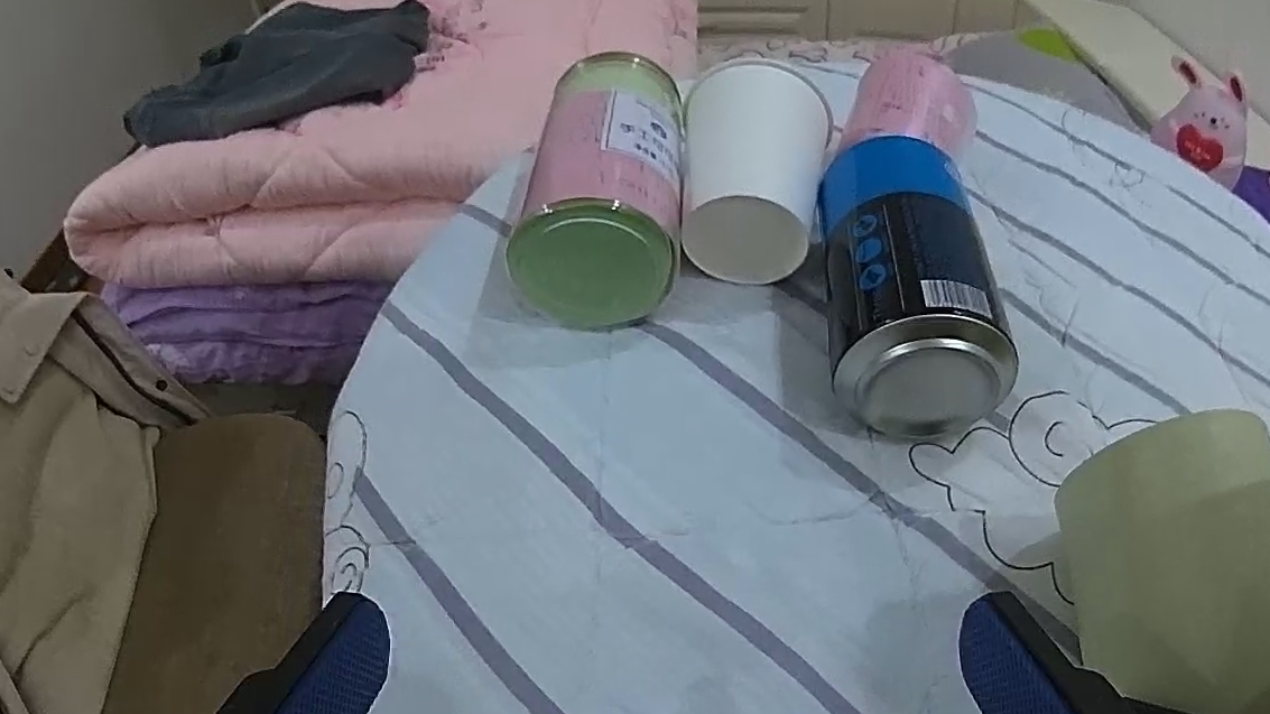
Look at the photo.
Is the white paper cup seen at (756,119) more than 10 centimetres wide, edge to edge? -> no
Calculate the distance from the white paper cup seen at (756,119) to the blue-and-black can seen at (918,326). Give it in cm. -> Just about 12.8 centimetres.
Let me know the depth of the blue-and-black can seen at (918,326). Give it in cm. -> Around 20.4 centimetres.
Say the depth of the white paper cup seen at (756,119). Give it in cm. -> Maybe 27.7 centimetres.
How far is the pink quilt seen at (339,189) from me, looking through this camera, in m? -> Somewhere near 0.747 metres.
